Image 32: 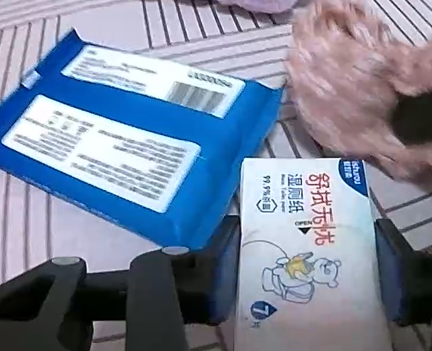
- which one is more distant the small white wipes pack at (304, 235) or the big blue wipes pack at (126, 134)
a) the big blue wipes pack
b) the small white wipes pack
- a)
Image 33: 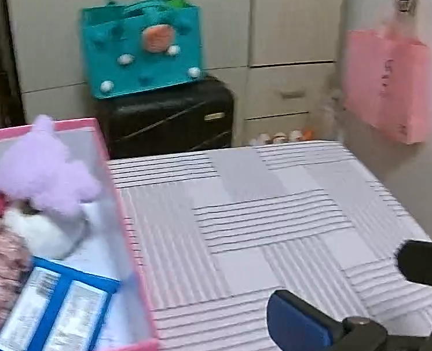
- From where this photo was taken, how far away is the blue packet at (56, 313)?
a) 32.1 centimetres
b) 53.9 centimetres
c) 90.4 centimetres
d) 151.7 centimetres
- a)
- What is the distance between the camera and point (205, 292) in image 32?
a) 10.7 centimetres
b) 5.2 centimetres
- a)
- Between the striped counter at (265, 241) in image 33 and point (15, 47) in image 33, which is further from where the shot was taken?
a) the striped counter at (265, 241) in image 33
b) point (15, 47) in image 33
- b)
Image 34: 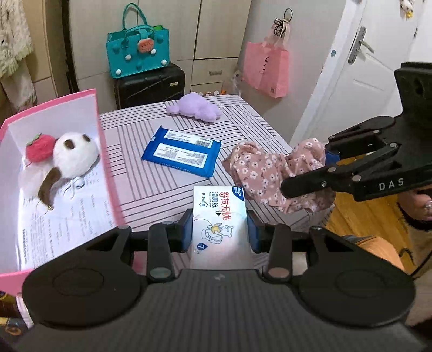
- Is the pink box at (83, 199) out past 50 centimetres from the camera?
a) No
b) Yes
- a)
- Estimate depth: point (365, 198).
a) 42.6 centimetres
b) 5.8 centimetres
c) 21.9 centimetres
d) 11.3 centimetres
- d)
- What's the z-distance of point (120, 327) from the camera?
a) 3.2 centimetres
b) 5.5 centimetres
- a)
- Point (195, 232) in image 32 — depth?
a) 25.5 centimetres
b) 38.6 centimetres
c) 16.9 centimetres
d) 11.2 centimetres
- c)
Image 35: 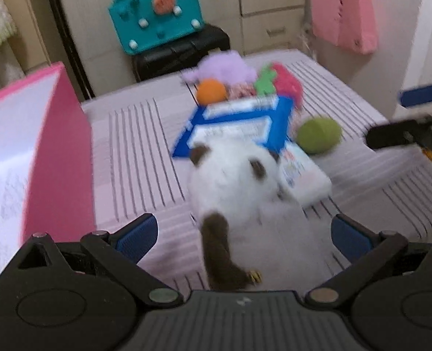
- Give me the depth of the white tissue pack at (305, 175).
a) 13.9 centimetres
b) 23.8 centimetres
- b)
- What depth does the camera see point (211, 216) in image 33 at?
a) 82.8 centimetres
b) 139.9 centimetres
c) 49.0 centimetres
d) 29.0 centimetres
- c)
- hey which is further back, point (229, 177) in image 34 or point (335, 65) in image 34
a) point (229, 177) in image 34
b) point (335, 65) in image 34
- b)
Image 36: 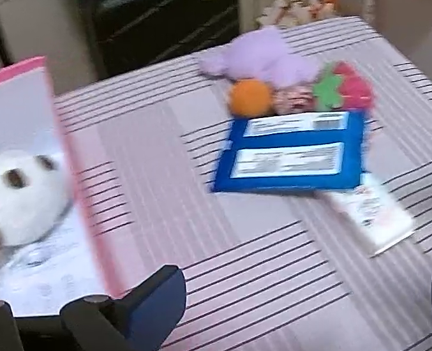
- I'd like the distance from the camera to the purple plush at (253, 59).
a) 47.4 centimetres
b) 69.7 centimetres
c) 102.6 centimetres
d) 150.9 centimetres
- a)
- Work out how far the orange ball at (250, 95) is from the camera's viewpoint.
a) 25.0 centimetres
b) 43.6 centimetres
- b)
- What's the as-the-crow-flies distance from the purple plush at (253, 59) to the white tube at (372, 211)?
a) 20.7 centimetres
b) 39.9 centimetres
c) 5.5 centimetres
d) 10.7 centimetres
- a)
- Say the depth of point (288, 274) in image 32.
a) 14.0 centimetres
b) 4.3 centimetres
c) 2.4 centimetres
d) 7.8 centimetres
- a)
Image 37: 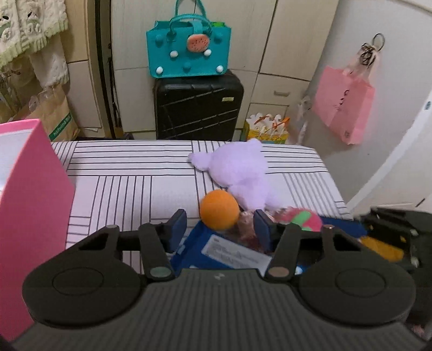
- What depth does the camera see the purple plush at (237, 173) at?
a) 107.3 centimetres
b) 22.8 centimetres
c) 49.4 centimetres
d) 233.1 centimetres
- b)
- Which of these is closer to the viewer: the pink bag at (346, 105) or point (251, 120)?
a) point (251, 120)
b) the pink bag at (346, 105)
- b)
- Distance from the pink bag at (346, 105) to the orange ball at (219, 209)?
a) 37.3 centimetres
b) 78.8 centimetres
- b)
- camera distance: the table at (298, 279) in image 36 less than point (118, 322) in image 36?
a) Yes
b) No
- b)
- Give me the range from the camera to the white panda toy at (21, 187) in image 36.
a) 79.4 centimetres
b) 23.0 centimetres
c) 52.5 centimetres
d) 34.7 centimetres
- d)
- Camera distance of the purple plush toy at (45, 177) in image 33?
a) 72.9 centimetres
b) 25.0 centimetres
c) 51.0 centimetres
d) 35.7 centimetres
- d)
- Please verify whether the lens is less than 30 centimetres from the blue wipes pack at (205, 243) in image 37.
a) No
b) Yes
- b)
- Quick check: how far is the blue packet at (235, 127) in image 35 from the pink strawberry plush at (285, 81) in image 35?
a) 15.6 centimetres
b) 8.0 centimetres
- b)
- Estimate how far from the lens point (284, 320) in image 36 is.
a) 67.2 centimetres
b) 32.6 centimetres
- b)
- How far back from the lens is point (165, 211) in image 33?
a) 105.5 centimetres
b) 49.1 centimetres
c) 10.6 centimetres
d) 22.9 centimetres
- b)
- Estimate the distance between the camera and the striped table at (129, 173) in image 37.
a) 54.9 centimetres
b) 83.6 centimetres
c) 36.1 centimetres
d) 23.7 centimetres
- d)
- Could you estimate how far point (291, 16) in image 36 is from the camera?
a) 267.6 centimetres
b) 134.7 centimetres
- b)
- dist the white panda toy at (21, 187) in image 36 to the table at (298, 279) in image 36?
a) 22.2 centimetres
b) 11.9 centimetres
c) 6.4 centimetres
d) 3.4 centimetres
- a)
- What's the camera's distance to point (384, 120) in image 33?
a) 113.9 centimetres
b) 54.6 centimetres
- a)
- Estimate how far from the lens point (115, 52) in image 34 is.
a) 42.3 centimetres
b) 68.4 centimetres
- b)
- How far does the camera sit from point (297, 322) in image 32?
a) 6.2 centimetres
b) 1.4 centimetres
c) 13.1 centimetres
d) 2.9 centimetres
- c)
